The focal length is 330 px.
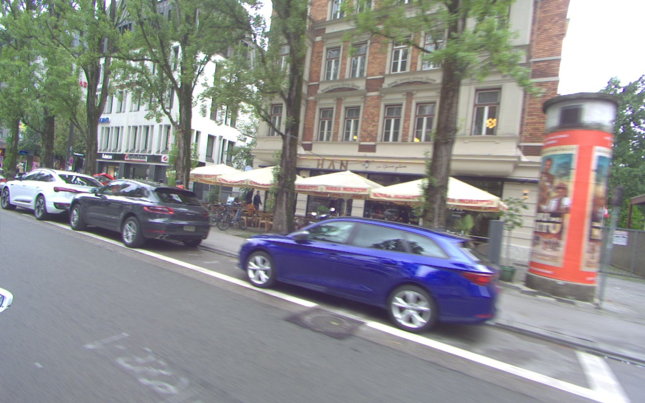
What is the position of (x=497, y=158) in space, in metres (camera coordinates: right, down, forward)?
(7.24, -2.10, 13.84)

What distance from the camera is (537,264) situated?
8318 mm

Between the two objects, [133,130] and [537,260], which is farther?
[133,130]

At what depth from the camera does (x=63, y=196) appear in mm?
10218

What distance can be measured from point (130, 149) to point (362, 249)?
109 feet

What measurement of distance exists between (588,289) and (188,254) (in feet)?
31.0

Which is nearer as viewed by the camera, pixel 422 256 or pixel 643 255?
pixel 422 256

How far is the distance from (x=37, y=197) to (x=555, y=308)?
48.0 ft

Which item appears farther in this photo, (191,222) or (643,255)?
(643,255)

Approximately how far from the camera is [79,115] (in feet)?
67.8

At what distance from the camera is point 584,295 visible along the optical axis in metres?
7.66

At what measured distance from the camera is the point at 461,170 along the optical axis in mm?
14849

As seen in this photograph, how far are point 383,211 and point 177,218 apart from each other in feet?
60.7

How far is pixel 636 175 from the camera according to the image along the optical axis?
1262 inches

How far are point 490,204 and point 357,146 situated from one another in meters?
10.4

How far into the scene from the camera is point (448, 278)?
4.40 metres

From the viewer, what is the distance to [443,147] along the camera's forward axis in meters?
9.08

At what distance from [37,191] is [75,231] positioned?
2.85 metres

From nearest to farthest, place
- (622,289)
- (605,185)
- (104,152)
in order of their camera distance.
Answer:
(605,185) → (622,289) → (104,152)

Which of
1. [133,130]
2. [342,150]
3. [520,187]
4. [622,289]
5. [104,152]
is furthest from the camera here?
[104,152]

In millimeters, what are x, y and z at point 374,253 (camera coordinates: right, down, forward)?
(748, 605, 4898)

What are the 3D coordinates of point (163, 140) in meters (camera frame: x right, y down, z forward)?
(-13.96, -5.88, 28.91)

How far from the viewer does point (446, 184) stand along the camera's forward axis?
920cm
